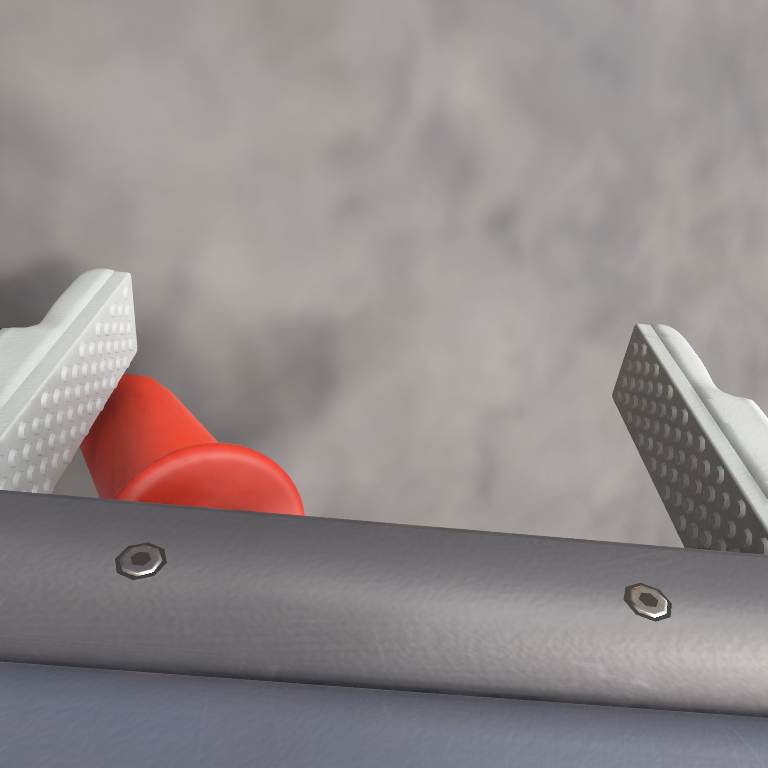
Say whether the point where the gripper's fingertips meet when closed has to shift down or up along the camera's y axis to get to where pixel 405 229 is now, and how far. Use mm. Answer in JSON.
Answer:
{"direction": "up", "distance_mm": 39}

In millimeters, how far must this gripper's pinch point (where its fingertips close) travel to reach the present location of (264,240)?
66

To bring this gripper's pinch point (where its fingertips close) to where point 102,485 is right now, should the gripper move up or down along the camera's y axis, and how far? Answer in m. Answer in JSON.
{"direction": "down", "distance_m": 0.030}

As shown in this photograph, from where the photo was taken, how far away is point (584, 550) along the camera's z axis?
78 millimetres

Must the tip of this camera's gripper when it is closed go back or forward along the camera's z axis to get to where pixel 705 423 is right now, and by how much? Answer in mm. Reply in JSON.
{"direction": "back", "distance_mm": 36}

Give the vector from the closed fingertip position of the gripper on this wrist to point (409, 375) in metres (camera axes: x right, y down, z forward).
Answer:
(0.009, 0.008, 0.082)

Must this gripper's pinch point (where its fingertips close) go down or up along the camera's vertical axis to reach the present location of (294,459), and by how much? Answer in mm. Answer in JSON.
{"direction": "down", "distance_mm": 35}

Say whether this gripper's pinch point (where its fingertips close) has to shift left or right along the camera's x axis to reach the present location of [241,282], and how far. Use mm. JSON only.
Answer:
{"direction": "left", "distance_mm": 41}

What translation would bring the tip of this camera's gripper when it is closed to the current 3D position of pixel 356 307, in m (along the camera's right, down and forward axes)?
(-0.008, -0.014, 0.066)

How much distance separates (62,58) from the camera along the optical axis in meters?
0.175

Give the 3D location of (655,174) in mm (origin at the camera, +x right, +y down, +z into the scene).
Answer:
(105, -81, 278)

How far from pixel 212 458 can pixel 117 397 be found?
59 millimetres

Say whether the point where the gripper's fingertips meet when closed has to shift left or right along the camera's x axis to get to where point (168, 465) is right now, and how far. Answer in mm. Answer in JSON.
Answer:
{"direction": "left", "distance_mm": 34}

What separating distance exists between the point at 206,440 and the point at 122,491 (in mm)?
27

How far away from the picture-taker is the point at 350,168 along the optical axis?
217 mm

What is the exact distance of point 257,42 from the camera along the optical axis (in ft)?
0.642

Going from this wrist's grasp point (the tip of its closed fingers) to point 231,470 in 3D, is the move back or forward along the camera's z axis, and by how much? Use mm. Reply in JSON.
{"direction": "back", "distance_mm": 45}

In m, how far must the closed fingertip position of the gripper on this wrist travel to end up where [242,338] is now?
0.065

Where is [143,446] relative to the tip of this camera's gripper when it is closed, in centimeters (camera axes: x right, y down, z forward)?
(-4.5, 2.2, -2.9)

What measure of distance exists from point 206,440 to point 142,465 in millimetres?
14
